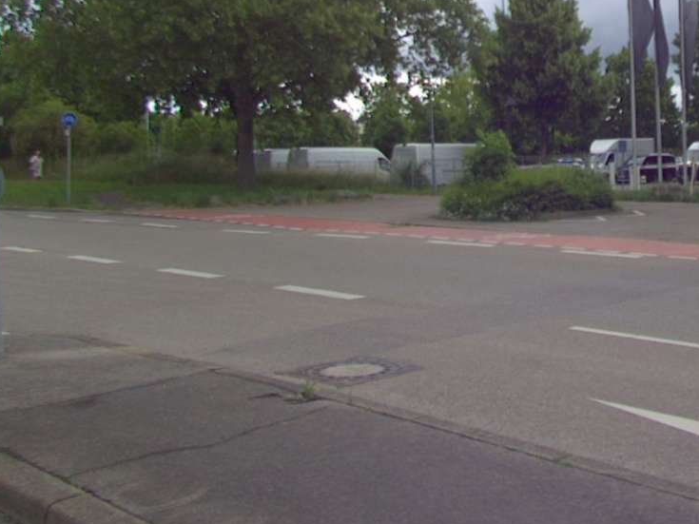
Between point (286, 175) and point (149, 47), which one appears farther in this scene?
point (286, 175)

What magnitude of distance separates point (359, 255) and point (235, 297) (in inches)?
191

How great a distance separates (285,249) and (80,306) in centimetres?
645

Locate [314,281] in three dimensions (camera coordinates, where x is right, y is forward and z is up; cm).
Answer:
(-41, 1290, -24)

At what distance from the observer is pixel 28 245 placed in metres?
21.4

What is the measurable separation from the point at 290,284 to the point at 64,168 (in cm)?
4450

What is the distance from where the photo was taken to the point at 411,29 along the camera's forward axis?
3490 centimetres

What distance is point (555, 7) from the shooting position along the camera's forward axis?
42000 mm

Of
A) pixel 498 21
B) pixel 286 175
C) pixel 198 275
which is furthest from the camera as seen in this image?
pixel 286 175

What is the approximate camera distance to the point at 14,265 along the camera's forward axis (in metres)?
16.6

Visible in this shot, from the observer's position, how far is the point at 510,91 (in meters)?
41.8

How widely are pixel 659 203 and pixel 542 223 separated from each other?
23.2 feet

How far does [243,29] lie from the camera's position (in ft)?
94.8

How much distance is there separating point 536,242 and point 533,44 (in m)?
26.3

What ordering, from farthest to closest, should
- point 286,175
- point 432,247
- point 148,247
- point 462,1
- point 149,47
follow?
point 286,175 → point 462,1 → point 149,47 → point 148,247 → point 432,247

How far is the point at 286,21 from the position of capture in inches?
1197

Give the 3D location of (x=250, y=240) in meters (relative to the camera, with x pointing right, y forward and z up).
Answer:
(-1.98, 20.95, 0.48)

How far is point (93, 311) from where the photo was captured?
11.1m

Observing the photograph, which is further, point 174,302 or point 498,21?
point 498,21

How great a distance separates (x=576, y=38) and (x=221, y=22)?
1686 cm

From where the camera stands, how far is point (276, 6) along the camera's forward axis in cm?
3052

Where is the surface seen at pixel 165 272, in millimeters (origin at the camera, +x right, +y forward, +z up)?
(-2580, 14828, -105)

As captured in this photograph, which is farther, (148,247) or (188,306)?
(148,247)
